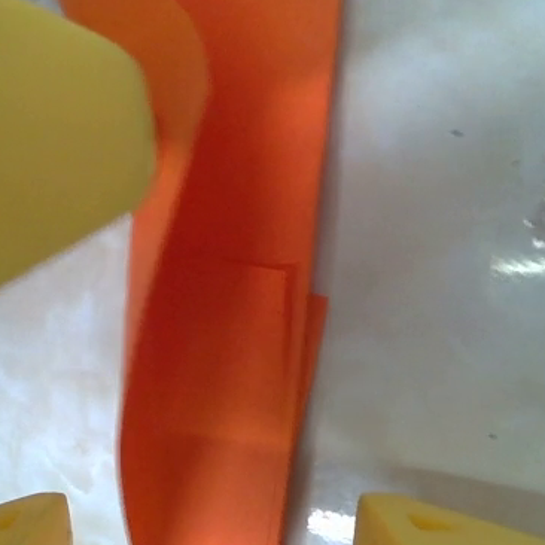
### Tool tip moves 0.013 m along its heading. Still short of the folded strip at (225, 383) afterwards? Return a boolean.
true

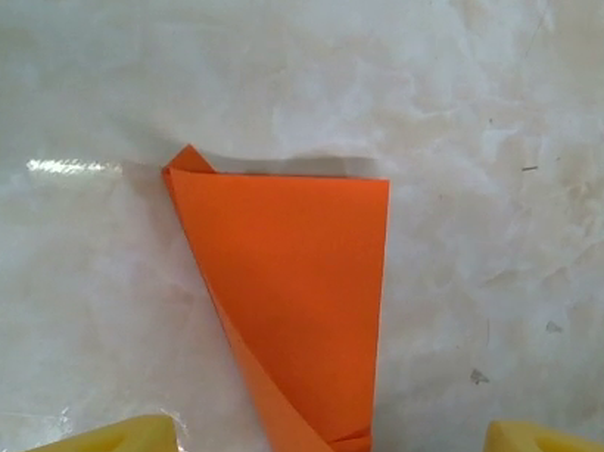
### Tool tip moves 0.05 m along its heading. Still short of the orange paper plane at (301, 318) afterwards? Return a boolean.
true

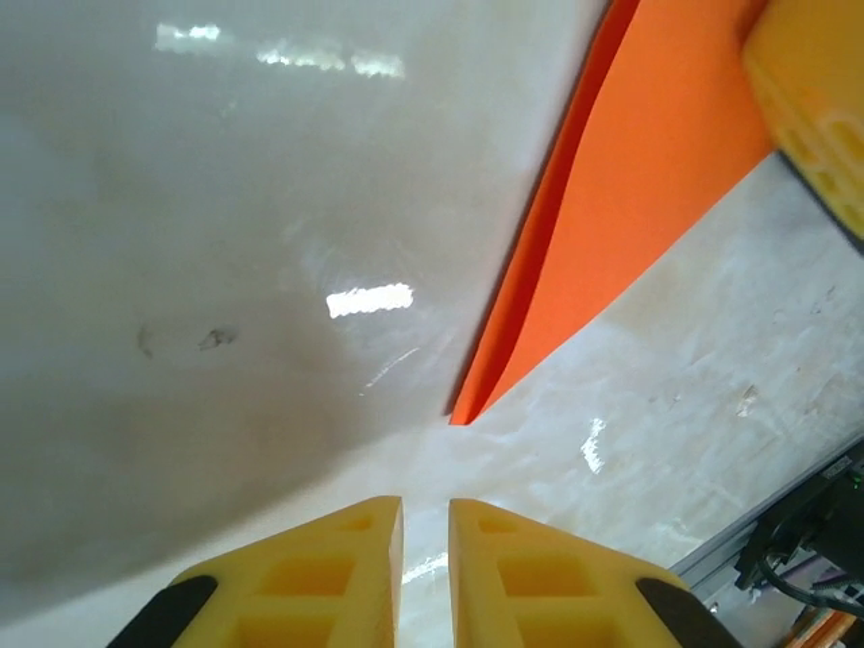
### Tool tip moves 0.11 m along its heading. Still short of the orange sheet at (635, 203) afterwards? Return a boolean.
false

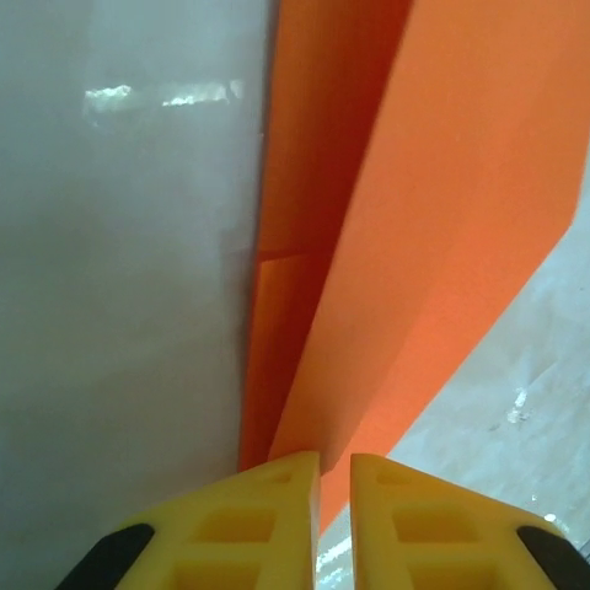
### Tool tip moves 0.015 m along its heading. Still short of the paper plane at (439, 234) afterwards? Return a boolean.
true

